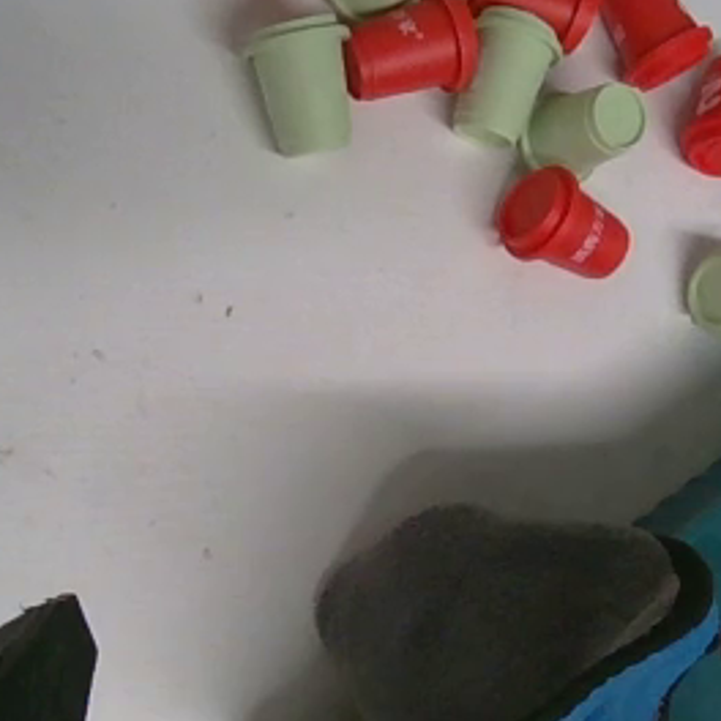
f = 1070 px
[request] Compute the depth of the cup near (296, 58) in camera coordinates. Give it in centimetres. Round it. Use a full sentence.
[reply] Along the camera's viewing axis, the cup near (296, 58) is 35 centimetres out.
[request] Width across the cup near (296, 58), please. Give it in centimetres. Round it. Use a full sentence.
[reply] Edge to edge, the cup near (296, 58) spans 3 centimetres.
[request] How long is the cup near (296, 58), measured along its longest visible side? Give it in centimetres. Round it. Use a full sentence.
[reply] Taking its longest dimension, the cup near (296, 58) measures about 4 centimetres.
